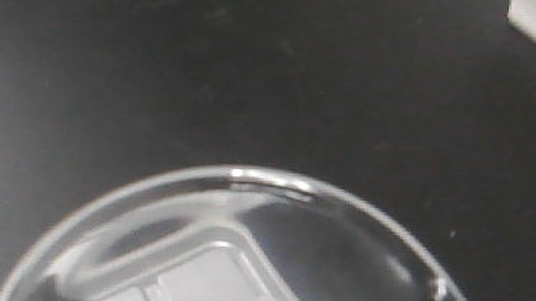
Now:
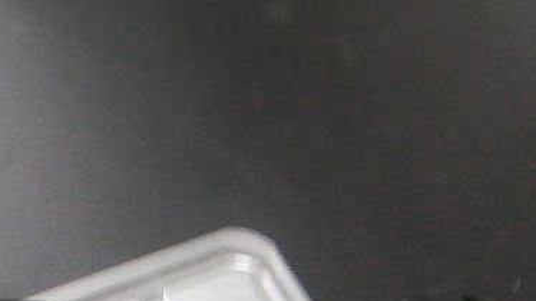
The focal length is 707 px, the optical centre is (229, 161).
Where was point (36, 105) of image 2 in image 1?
[4, 123]
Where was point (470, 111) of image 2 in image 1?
[401, 86]
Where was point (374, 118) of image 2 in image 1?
[316, 101]
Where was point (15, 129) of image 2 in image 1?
out of view
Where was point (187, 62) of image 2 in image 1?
[140, 69]
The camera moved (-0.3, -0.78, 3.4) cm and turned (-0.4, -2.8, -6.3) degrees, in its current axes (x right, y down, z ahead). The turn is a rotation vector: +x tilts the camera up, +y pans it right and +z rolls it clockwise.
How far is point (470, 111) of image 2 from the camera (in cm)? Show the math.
Match in image 1: (401, 86)
Lens distortion: small
Corrected for the turn = (401, 86) rotated by (0.4, 2.8, 6.3) degrees = (446, 101)
Parallax in x = 446 - 470 = -24 px
Pixels from centre = 446 - 229 = 217 px
Depth = (focal length · move right - pixels from centre · move ahead) / parallax = (707 · (-0.3) - 217 · 3.4) / (-24) = (-212.1 - 737.8) / (-24) = -949.9 / (-24) = 39.6 cm
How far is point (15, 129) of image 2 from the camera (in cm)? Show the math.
Match in image 1: out of view, so can't triangulate
Depth ≈ 37.6 cm
